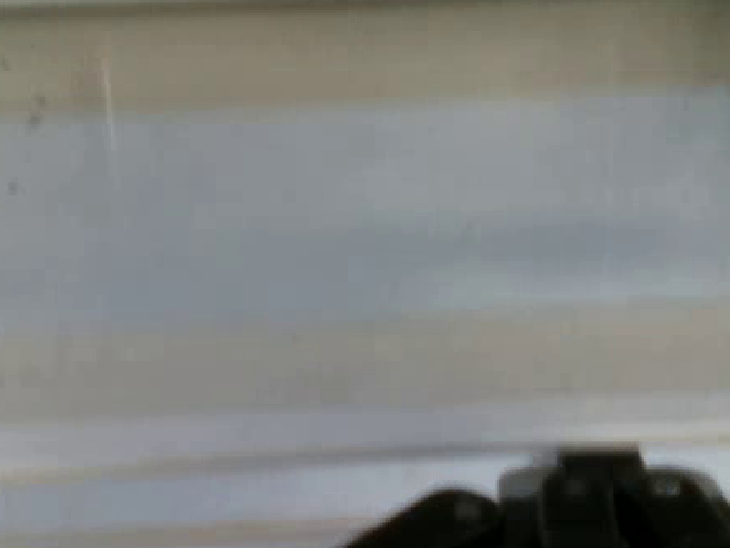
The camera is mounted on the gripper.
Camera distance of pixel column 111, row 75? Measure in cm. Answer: Around 37.1 cm.
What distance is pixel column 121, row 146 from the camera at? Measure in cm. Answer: Around 36.9 cm.
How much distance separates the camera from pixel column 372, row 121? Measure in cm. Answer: Around 36.6 cm.
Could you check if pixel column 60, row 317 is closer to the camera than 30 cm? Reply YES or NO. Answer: NO.
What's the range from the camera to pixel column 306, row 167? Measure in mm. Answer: Around 366 mm.
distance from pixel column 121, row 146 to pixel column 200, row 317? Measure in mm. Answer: Around 69 mm.
